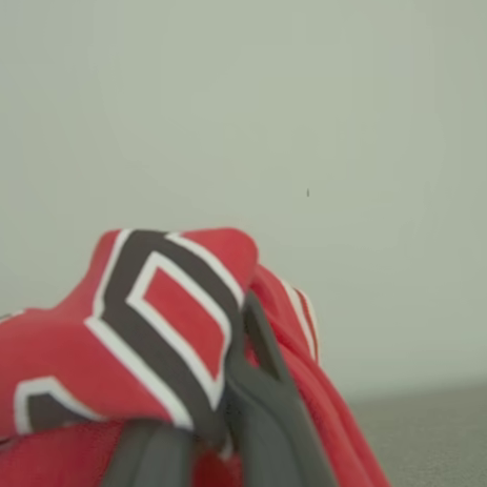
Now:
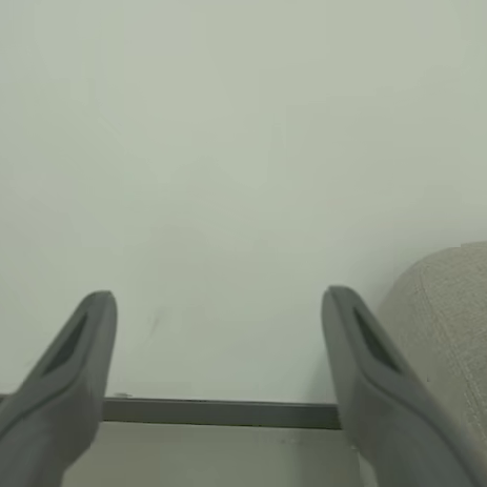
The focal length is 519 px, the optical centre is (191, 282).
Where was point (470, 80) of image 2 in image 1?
[52, 275]
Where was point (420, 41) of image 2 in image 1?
out of view
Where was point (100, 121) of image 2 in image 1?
out of view
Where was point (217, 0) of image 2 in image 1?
out of view
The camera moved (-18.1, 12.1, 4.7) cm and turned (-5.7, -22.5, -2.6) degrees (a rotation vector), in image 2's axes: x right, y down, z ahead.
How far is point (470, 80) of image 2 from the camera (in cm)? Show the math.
Same point in image 1: (52, 275)
Lens distortion: small
With the camera's turn undone = (52, 275) rotated by (5.7, 22.5, 2.6) degrees = (261, 222)
Disparity in x = 261 - 470 = -209 px
Pixels from centre = 261 - 191 = 70 px
Depth = (focal length × move right - pixels from centre × move ahead) / disparity = (519 × (-18.1) - 70 × 4.7) / (-209) = (-9393.9 - 329) / (-209) = -9722.9 / (-209) = 46.5 cm
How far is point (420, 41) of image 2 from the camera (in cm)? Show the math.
Same point in image 1: out of view, so can't triangulate
Estimated depth ≈ 44.9 cm
